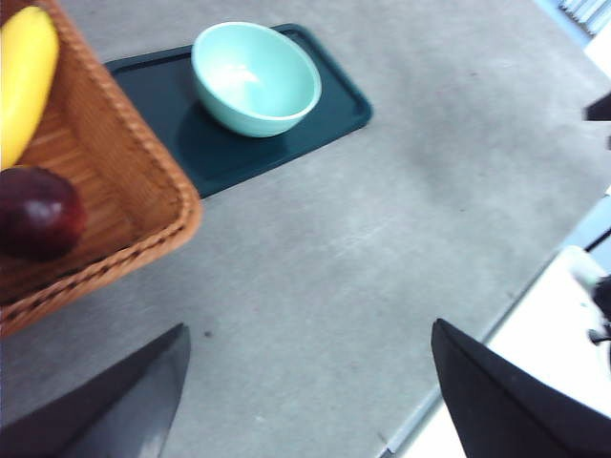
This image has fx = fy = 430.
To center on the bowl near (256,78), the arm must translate left.
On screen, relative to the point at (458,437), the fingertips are higher.
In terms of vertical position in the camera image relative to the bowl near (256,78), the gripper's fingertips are further down.
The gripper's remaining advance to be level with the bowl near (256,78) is 15.3 inches.
